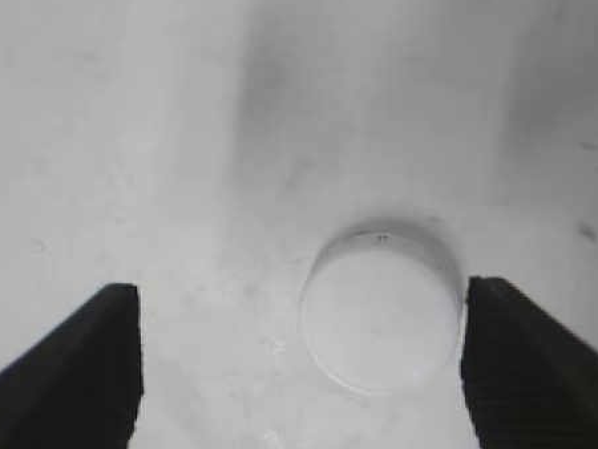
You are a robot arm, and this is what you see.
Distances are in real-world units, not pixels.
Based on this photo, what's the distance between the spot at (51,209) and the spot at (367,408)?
4.0 inches.
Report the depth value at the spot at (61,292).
7.5 inches.
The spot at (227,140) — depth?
6.5 inches.
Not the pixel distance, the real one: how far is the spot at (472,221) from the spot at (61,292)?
4.6 inches.
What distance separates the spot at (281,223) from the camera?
6.7 inches.
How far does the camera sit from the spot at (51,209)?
7.2 inches.
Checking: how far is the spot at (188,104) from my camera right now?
6.5 inches.
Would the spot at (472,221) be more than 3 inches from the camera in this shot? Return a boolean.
True
